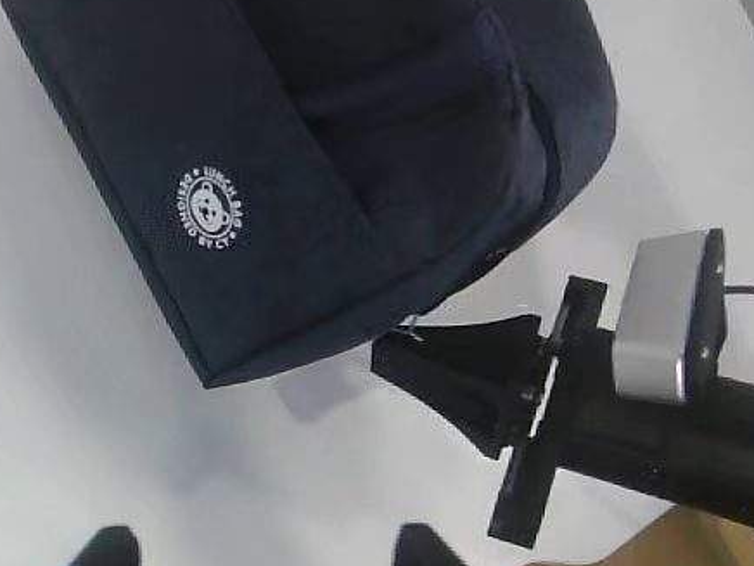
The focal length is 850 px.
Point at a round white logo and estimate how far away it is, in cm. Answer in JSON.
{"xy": [210, 208], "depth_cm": 38.1}
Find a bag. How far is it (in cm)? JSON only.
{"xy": [317, 151], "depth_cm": 33.7}
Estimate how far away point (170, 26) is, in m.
0.354
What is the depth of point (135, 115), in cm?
38.8
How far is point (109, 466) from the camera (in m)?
0.399
